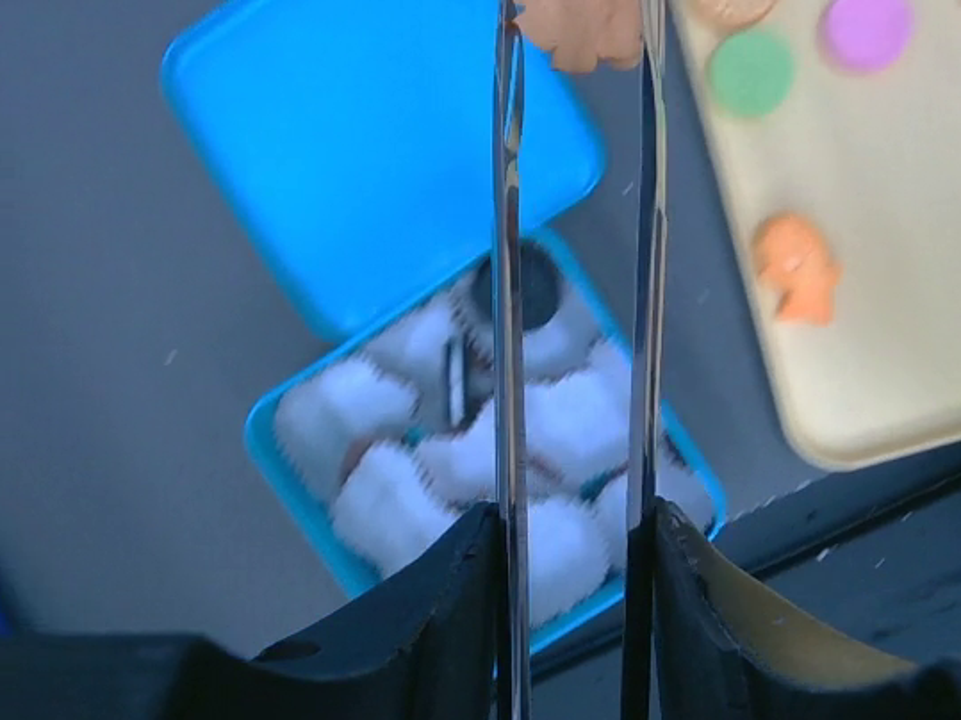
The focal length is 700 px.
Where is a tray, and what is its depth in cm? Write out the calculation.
Location: (940, 168)
Edge pixels: (903, 57), (903, 453)
Size in the image = 453 - 57 = 396 px
Real size ≈ 21.3 cm
Depth = focal length · real size / size in the image = 700 · 21.3 / 396 = 37.7 cm
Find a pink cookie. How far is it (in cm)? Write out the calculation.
Location: (865, 31)
Edge pixels: (822, 36), (910, 36)
Size in the image = 910 - 822 = 88 px
Real size ≈ 4.6 cm
Depth = focal length · real size / size in the image = 700 · 4.6 / 88 = 36.6 cm
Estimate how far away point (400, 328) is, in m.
0.37
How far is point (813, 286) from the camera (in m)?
0.37
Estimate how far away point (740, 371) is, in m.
0.39
